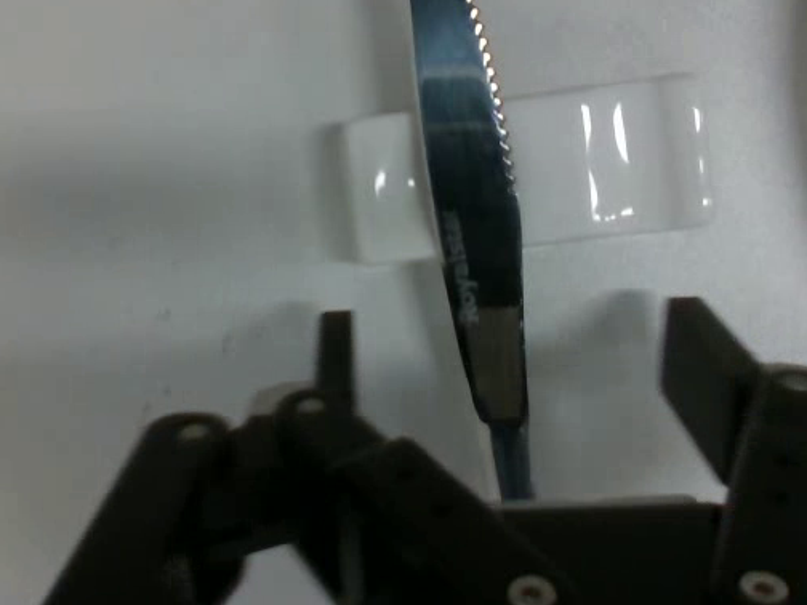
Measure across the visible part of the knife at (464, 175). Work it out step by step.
Real span ≈ 1.7 cm
Opposite edges: (430, 181), (512, 167)
Apparent span = √((512 - 430)² + (181 - 167)²) = 83 px
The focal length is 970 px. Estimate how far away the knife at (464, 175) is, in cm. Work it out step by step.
Distance from the camera = focal length × real span / apparent span = 970 × 1.7 / 83 = 19.9 cm
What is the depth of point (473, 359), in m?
0.197
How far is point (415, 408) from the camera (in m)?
0.217
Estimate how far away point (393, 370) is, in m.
0.217
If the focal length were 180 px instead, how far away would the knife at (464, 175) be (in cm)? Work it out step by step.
Distance from the camera = focal length × real span / apparent span = 180 × 1.7 / 83 = 3.7 cm
